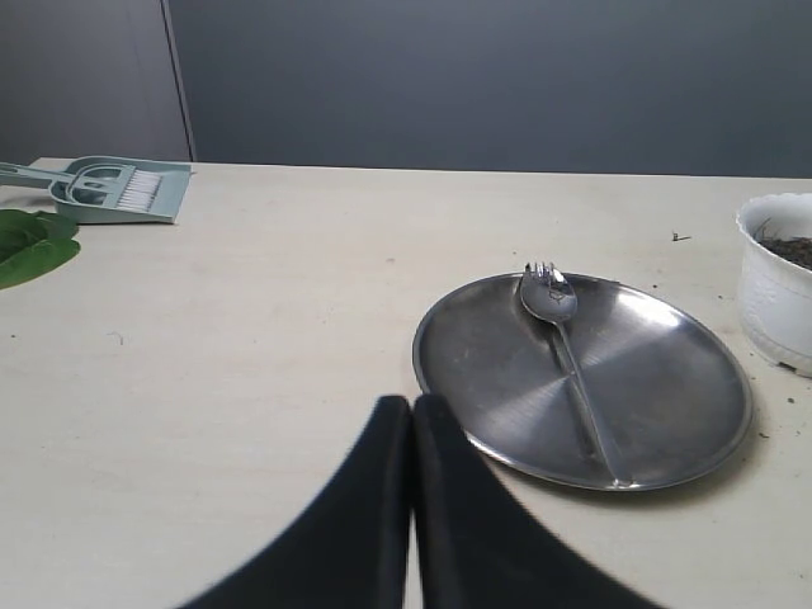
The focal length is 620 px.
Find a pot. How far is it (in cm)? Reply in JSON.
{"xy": [777, 286], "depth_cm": 38.3}
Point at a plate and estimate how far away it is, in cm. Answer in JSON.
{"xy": [508, 382], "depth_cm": 39.9}
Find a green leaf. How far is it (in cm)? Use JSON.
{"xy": [32, 248], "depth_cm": 51.9}
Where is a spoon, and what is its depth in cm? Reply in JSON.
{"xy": [565, 344], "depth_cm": 42.6}
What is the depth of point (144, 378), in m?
0.398
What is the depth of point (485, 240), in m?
0.559
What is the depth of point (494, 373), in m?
0.405
